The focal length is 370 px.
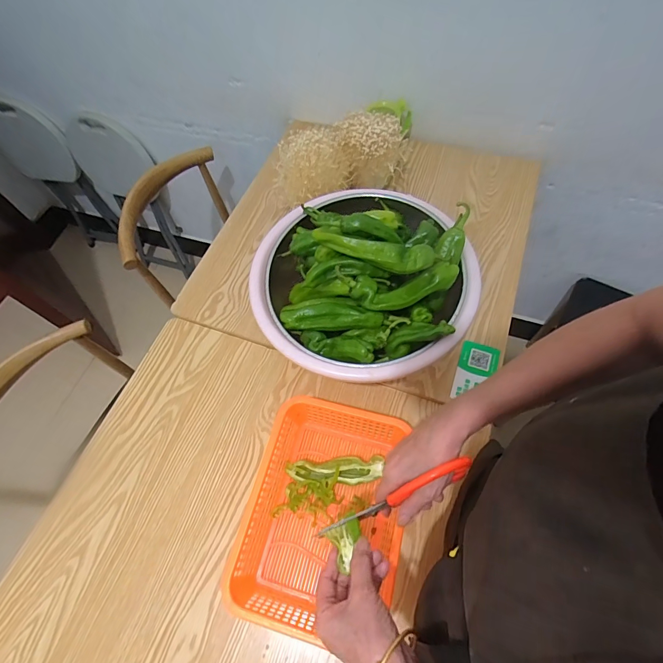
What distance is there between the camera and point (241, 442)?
0.595 metres

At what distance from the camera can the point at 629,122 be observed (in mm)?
670

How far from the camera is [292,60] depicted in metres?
0.753

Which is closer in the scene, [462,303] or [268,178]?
[462,303]

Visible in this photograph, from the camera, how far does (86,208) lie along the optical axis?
5.331 feet

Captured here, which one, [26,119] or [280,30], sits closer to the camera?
[280,30]

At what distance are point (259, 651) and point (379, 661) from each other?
0.266m

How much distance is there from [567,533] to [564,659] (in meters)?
0.058

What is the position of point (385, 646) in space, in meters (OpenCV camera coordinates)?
(0.044, 0.257, 0.303)

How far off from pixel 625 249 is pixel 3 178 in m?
2.100

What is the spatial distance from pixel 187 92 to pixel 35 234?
1.125m

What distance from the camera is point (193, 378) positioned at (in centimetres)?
64.9

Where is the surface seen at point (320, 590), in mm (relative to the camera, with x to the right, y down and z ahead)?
(-11, 261, 374)

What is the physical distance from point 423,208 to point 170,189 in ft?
3.414

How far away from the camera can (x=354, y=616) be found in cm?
32.5

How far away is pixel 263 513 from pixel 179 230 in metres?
1.343

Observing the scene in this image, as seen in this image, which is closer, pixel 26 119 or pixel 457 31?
pixel 457 31

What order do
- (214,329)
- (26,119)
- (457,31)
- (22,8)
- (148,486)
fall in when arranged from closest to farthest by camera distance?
(457,31) < (148,486) < (214,329) < (22,8) < (26,119)

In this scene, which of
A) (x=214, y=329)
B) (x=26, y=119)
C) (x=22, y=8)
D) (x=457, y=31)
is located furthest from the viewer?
(x=26, y=119)

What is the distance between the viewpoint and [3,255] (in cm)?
109.6

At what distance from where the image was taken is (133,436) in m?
0.605

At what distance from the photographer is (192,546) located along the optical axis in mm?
531

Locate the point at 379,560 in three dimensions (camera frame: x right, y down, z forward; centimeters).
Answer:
(5.0, 23.7, 38.6)
